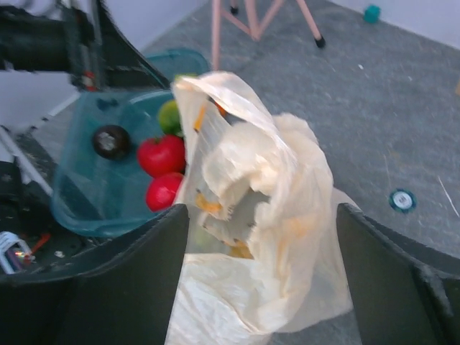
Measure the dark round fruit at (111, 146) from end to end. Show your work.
Actual size ≈ 6.3 cm
Edge pixels: (111, 125), (111, 159)
Apparent size = 159 - 125 = 34 px
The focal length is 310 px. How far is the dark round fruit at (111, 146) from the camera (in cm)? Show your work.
Depth = focal length × actual size / apparent size = 310 × 6.3 / 34 = 57.4 cm
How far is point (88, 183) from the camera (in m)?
0.555
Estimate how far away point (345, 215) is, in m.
0.136
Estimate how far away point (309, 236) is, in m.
0.248
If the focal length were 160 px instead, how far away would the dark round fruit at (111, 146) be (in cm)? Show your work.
Depth = focal length × actual size / apparent size = 160 × 6.3 / 34 = 29.6 cm
